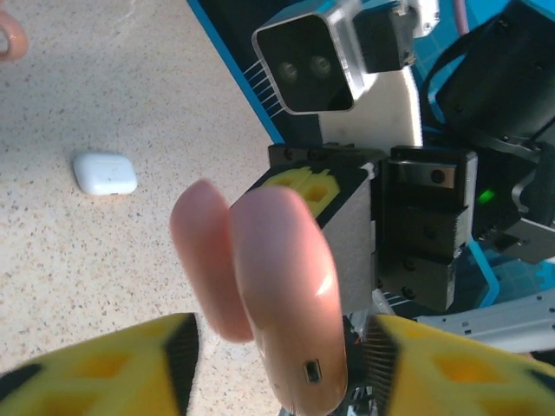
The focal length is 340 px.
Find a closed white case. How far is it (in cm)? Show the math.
Pixel: (104, 173)
Opposite edges: (74, 173), (135, 173)
Size in pixels = 135 - 74 = 61 px
Real size ≈ 5.8 cm
Depth = focal length × real size / size in pixels = 340 × 5.8 / 61 = 32.3 cm
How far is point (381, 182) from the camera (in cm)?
14.4
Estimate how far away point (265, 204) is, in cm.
7.3
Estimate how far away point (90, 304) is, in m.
0.287
